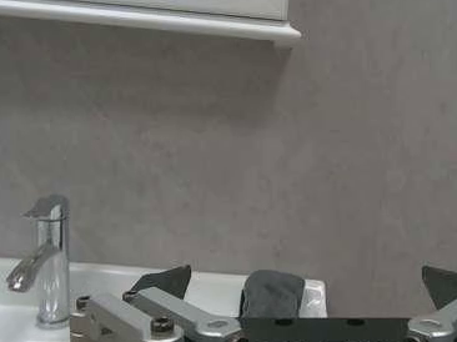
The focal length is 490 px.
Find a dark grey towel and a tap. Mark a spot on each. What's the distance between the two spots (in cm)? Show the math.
Dark grey towel: pixel (271, 293), depth ≈ 69.1 cm
Tap: pixel (46, 262), depth ≈ 66.4 cm
Offset across the image ≈ 31.3 cm
Depth offset = 69.1 - 66.4 = 2.7 cm
Distance = √(offset across the image² + depth offset²) = √(31.3² + 2.7²) = 31.4 cm
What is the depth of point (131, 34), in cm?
69.6
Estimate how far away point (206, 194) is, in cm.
74.5
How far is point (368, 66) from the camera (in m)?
0.72
